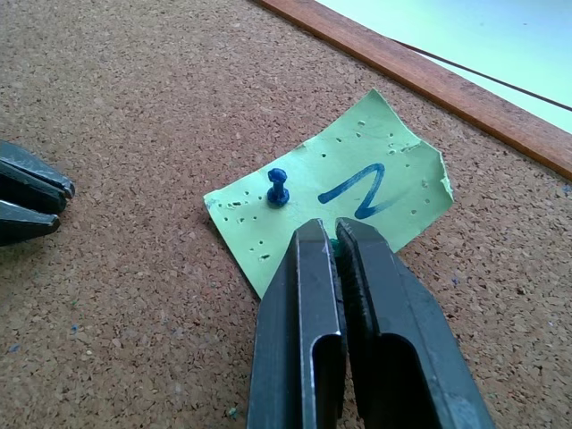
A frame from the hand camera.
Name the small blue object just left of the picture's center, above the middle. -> A pushpin
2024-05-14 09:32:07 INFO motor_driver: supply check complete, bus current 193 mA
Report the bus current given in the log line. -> 193 mA
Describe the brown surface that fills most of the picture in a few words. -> A speckled cork board
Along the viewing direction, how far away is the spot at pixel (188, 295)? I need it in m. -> 0.100
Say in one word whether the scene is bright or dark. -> Bright
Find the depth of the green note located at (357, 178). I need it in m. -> 0.120
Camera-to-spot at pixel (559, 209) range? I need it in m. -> 0.115
